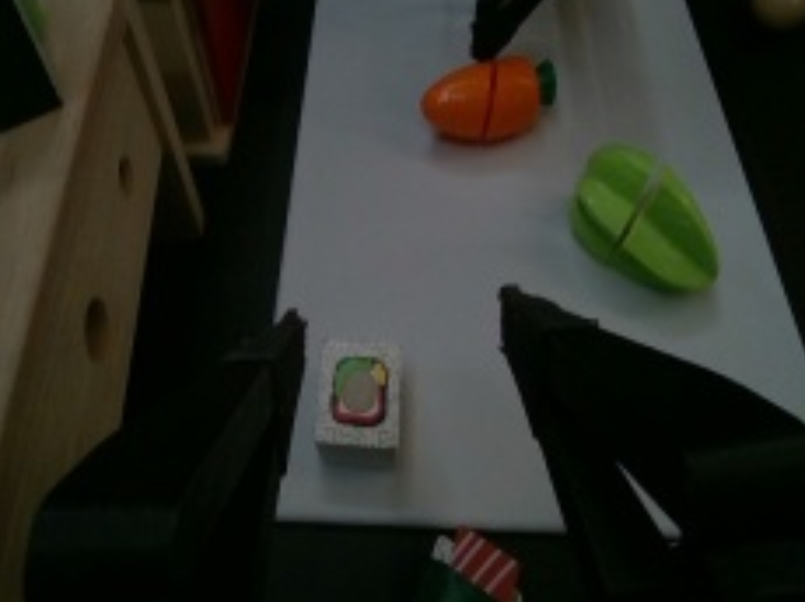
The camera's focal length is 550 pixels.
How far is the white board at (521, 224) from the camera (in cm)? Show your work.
Physical span ~ 25.1 cm
Opposite edges: (288, 224), (757, 224)
Span in pixels = 757 - 288 = 469 px
Depth = focal length * physical span / span in pixels = 550 * 25.1 / 469 = 29.4 cm
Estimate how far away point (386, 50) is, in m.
0.347
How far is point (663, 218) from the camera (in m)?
0.254
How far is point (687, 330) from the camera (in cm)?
26.5
